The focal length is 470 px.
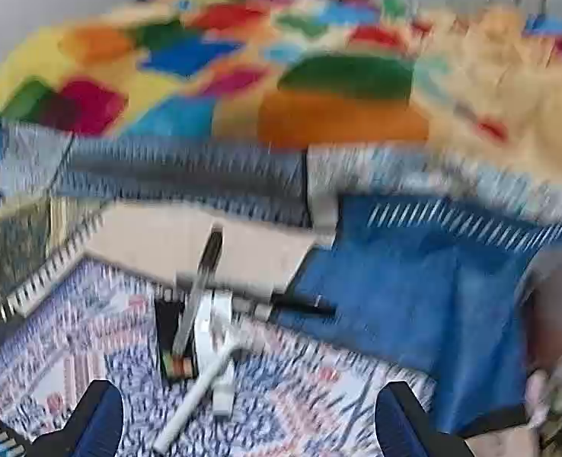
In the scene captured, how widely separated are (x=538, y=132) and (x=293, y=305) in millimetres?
419

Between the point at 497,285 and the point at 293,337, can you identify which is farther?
the point at 497,285

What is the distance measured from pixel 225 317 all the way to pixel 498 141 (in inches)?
16.42

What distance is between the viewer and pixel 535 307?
0.349 metres

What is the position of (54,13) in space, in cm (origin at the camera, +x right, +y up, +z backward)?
(-85.3, 86.1, -153.9)

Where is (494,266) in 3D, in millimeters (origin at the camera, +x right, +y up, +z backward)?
(195, -31, -396)

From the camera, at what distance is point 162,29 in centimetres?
82.9

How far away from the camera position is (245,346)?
12.68 inches

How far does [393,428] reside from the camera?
103 millimetres

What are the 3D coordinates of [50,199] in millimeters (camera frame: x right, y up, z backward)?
(-262, 38, -493)

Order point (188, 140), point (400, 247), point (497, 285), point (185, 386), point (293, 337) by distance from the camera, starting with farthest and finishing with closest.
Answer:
point (188, 140) > point (400, 247) > point (497, 285) > point (293, 337) > point (185, 386)

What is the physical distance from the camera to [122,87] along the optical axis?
0.682m

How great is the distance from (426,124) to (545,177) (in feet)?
0.438

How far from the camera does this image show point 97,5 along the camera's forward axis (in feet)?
5.796

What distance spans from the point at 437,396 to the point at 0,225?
0.479 m

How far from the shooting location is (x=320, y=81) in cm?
51.5

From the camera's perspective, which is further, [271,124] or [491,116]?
[491,116]

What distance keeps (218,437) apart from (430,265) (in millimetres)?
224

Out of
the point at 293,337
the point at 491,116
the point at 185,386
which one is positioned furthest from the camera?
the point at 491,116

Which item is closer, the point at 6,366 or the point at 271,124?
the point at 6,366

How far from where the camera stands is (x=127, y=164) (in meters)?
0.568

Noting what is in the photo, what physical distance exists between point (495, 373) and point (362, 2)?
967 millimetres

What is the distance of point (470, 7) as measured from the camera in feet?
4.784
